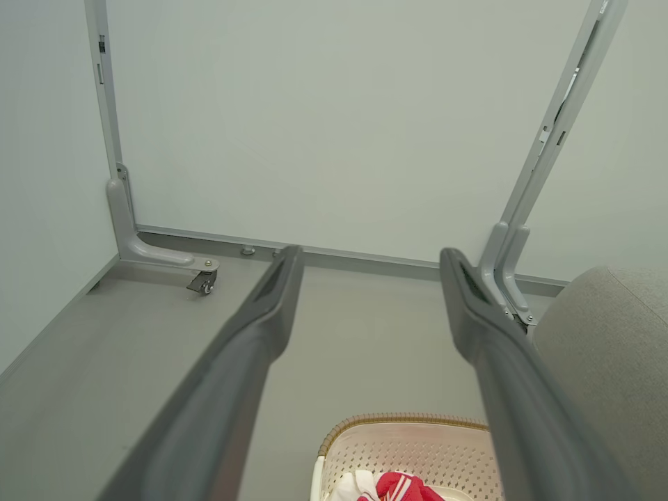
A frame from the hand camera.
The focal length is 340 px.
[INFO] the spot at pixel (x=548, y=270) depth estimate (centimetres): 97.1
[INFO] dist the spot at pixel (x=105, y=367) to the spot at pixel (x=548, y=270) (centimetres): 112.0
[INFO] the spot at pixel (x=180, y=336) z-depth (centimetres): 72.6
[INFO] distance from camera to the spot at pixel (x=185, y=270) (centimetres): 80.6
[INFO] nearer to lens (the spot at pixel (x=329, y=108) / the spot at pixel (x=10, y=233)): spot at pixel (x=10, y=233)
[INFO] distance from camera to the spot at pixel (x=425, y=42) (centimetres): 67.4
